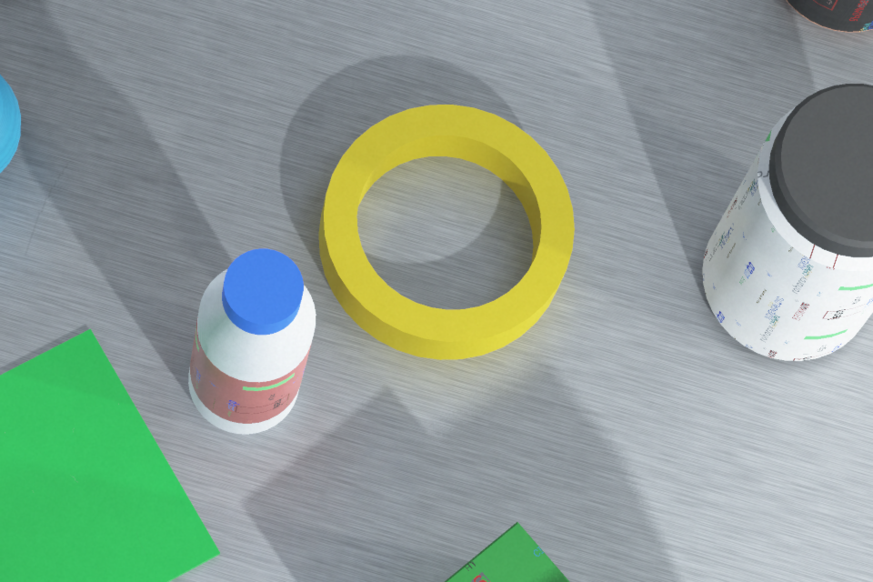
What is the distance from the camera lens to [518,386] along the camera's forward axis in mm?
1414

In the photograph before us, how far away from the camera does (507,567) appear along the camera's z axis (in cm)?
131.6

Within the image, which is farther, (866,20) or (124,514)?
(866,20)

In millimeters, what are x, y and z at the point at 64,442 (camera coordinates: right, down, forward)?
(-149, 61, 1382)

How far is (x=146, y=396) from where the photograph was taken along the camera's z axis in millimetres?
1395

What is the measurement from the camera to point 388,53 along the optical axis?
57.31 inches

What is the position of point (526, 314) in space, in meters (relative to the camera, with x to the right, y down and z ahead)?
(0.036, 0.009, 1.399)

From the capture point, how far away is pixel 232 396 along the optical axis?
1349 millimetres

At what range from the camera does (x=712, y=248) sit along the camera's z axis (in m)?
1.415

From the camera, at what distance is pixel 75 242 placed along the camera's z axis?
1412mm

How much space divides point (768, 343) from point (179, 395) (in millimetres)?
242

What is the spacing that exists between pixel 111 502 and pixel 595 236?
23.2 centimetres

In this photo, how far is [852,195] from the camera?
4.289ft

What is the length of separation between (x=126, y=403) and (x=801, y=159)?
11.48 inches

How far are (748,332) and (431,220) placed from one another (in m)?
0.140

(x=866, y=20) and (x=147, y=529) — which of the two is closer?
(x=147, y=529)

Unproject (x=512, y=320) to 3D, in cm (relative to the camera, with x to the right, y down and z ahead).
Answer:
(3.1, 1.2, 139.8)

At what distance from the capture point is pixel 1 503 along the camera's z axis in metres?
1.371

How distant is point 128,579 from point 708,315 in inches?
10.48

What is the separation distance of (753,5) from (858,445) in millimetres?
199
